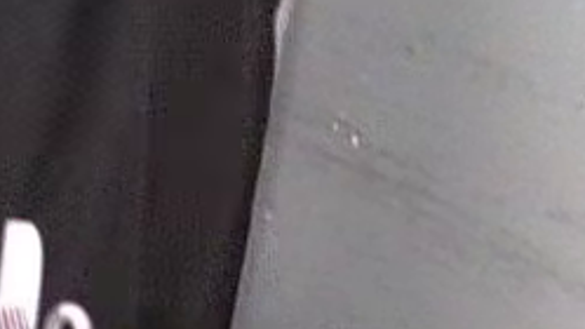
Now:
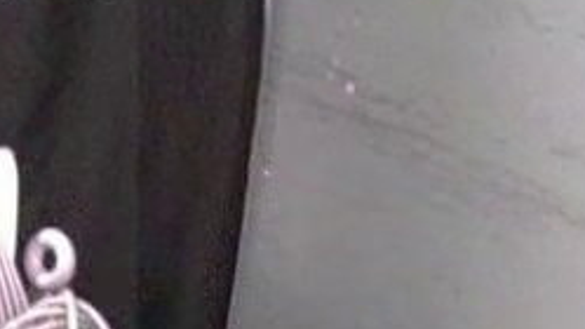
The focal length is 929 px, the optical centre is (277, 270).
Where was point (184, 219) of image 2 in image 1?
[186, 260]
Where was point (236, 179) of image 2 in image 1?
[239, 223]
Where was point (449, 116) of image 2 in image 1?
[450, 175]
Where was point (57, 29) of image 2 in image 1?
[71, 71]
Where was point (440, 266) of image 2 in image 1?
[435, 320]
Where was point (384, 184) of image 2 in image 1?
[383, 236]
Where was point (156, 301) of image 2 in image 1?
out of view
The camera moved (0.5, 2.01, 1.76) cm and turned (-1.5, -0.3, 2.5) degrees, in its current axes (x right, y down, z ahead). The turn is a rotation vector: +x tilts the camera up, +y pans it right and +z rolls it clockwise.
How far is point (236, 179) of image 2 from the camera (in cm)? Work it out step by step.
In image 1: (239, 223)
Lens distortion: small
With the camera's turn undone = (239, 223) rotated by (1.5, 0.3, -2.5) degrees = (241, 200)
Parallax in y = 200 − 179 = 21 px
Pixels from centre = 200 − 270 = -70 px
Depth = (focal length × move down − pixels from centre × move ahead) / parallax = (929 × 2.01 − (-70) × 1.76) / 21 = (1867.29 − (-123.2)) / 21 = 1990.49 / 21 = 94.8 cm
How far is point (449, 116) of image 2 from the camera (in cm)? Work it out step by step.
In image 1: (450, 175)
Lens distortion: small
With the camera's turn undone = (450, 175) rotated by (1.5, 0.3, -2.5) degrees = (451, 143)
Parallax in y = 143 − 116 = 27 px
Pixels from centre = 143 − 270 = -127 px
Depth = (focal length × move down − pixels from centre × move ahead) / parallax = (929 × 2.01 − (-127) × 1.76) / 27 = (1867.29 − (-223.52)) / 27 = 2090.81 / 27 = 77.4 cm
